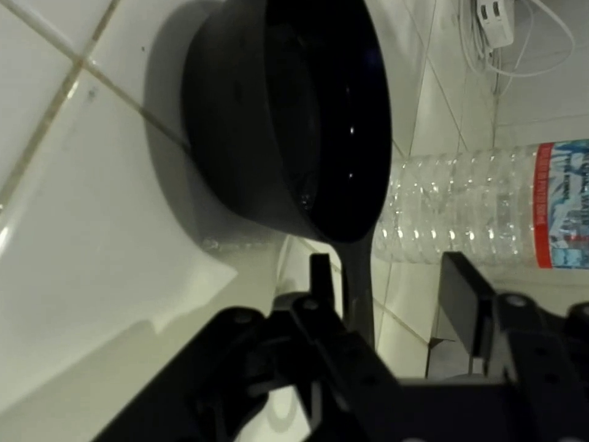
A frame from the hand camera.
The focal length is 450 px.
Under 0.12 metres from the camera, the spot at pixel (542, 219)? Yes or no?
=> no
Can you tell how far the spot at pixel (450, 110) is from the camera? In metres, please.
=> The spot at pixel (450, 110) sits about 0.438 metres away.
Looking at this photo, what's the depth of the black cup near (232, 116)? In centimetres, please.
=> Close to 14.1 centimetres.
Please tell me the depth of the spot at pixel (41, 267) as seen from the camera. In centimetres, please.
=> Estimated at 12.2 centimetres.
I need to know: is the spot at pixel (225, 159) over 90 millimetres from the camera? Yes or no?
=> yes
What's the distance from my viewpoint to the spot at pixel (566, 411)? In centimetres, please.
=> Its depth is about 7.5 centimetres.
